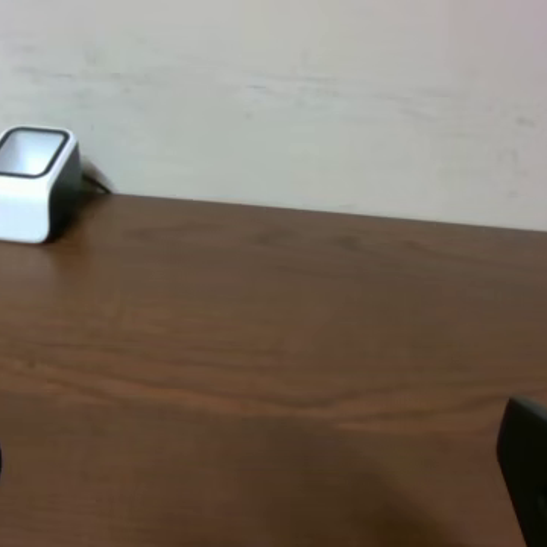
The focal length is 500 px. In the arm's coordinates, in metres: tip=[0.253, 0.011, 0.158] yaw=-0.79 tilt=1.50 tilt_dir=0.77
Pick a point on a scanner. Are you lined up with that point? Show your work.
Scanner: pixel (25, 184)
Spot straight below the gripper: below the picture
Gap right in the picture ≈ -0.200 m
Gap up in the picture ≈ 0.386 m
Picture right, in the arm's axes = (cos(yaw), sin(yaw)) = (cos(-0.79), sin(-0.79)) = (0.704, -0.710)
Picture up, in the arm's axes = (-sin(yaw), cos(yaw)) = (0.710, 0.704)
Move = gap right × picture right + gap up × picture up = -0.200 × (0.704, -0.710) + 0.386 × (0.710, 0.704) = (0.133, 0.414) m
Goal = tip + move = (0.253, 0.011) + (0.133, 0.414) = (0.386, 0.425) m
Length of the move = √(0.133² + 0.414²) = 0.435 m
Lined up (within 0.02 m)? 0.435 ≥ 0.02, so no
